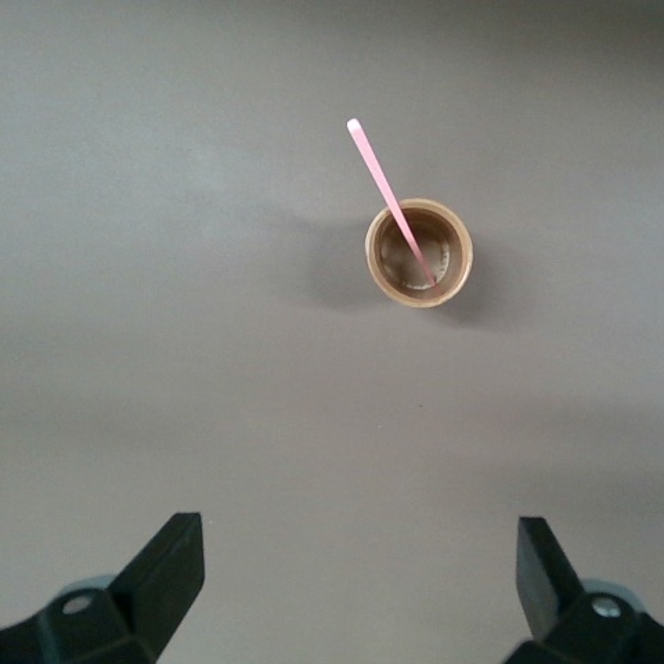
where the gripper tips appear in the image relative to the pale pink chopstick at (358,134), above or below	below
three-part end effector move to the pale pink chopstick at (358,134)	1.3cm to the left, 16.0cm up and 17.8cm forward
